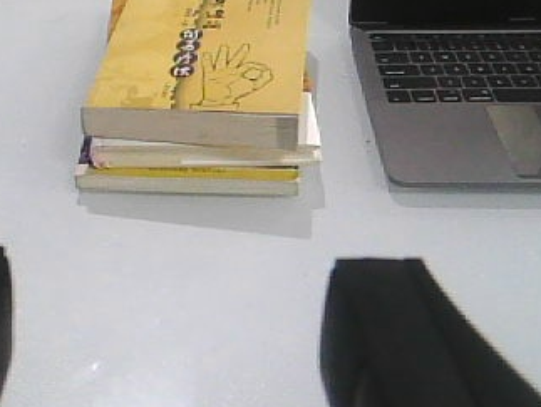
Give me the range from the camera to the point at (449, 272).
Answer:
Estimated at 52.4 centimetres.
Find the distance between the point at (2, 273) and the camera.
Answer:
Somewhere near 10.5 centimetres.
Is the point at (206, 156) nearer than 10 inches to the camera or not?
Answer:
nope
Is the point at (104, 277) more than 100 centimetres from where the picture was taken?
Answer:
nope
